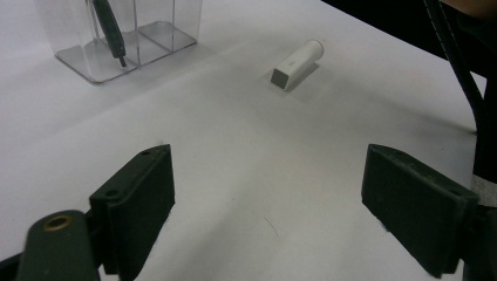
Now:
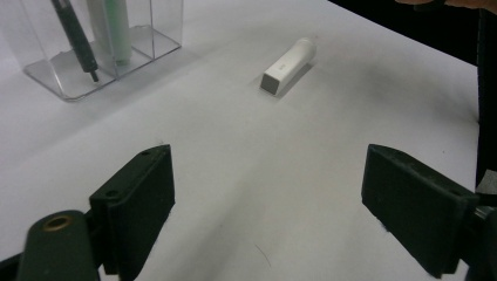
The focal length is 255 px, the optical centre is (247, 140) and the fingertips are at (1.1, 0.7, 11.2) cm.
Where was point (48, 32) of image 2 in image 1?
[85, 19]
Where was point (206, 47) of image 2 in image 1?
[221, 44]
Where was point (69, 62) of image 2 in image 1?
[100, 48]
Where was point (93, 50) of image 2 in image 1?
[123, 38]
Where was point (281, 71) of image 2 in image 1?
[290, 67]
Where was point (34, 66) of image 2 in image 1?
[66, 52]
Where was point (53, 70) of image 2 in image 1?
[84, 55]
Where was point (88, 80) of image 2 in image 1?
[116, 65]
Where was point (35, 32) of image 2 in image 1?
[74, 18]
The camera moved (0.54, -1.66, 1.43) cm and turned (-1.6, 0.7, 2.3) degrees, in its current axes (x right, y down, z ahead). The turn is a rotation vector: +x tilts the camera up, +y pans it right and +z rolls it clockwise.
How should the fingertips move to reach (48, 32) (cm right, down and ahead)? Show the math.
Same point in image 1: (85, 19)
Lens distortion: small
Without the rotation = (85, 19) rotated by (1.6, -0.7, -2.3) degrees = (73, 16)
Disparity in x = 73 - 48 = 25 px
Pixels from centre = 73 - 247 = -174 px
Depth = (focal length * move right - pixels from centre * move ahead) / disparity = (255 * 0.54 - (-174) * 1.43) / 25 = (137.7 - (-248.82)) / 25 = 386.52 / 25 = 15.5 cm
Right of the camera ~ -12.2 cm
Down from the camera ~ -6.7 cm
From the fingertips = (right, down, depth) - fingertips = (-12.2, -6.7, 15.5) - (1.1, 0.7, 11.2) = (-13.3, -7.4, 4.3) cm
Between the fingers? no
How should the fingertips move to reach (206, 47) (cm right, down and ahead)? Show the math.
Same point in image 1: (221, 44)
Lens distortion: small
Without the rotation = (221, 44) rotated by (1.6, -0.7, -2.3) degrees = (214, 37)
Disparity in y = 37 - 47 = -10 px
Pixels from centre = 37 - 140 = -103 px
Depth = (focal length * move down - pixels from centre * move ahead) / disparity = (255 * (-1.66) - (-103) * 1.43) / (-10) = (-423.3 - (-147.29)) / (-10) = -276.01 / (-10) = 27.6 cm
Right of the camera = (x - centre x) * depth / focal length = (206 - 247) * 27.6 / 255 = -4.4 cm
Down from the camera = (y - centre y) * depth / focal length = (47 - 140) * 27.6 / 255 = -10.1 cm
From the fingertips = (right, down, depth) - fingertips = (-4.4, -10.1, 27.6) - (1.1, 0.7, 11.2) = (-5.5, -10.8, 16.4) cm
Between the fingers? no
